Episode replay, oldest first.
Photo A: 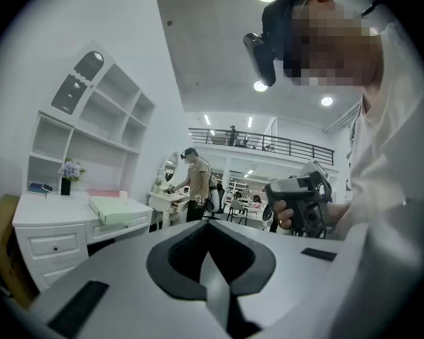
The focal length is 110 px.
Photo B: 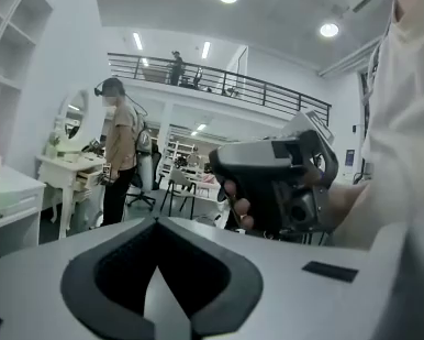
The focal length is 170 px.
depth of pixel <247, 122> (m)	4.67
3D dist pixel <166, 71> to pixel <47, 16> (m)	4.12
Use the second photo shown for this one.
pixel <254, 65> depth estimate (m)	4.79
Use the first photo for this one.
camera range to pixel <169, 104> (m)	1.63
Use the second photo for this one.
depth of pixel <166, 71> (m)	4.11
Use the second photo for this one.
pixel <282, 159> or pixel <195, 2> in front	pixel <282, 159>
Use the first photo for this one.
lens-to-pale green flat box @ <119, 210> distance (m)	0.58
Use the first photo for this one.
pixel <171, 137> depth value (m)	1.91
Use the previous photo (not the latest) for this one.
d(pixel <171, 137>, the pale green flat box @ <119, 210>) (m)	1.62
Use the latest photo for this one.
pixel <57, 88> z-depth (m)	0.96
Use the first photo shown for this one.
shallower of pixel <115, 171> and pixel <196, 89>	pixel <115, 171>
